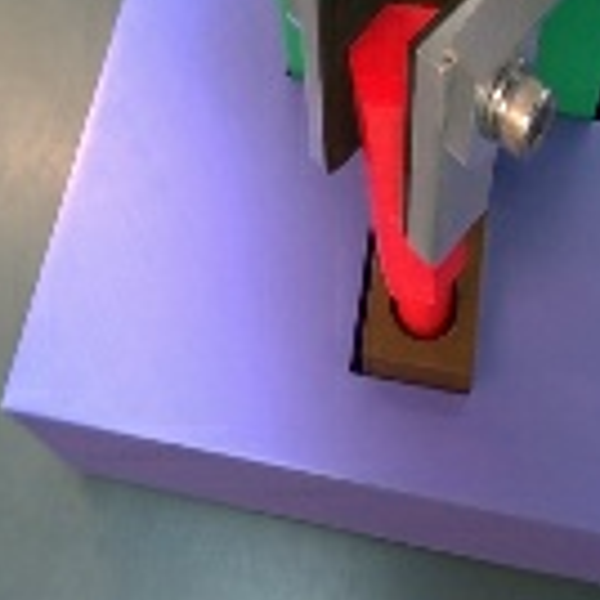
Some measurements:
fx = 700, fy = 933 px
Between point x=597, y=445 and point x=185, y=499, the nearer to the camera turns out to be point x=597, y=445.
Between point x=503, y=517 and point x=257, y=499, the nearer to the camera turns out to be point x=503, y=517.
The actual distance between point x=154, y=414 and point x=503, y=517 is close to 9.8 cm.
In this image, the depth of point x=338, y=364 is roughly 19.6 cm.
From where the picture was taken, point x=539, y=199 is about 20.6 cm away.
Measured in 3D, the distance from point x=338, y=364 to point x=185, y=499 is 7.9 cm.
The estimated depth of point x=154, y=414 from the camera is 19.8 cm.
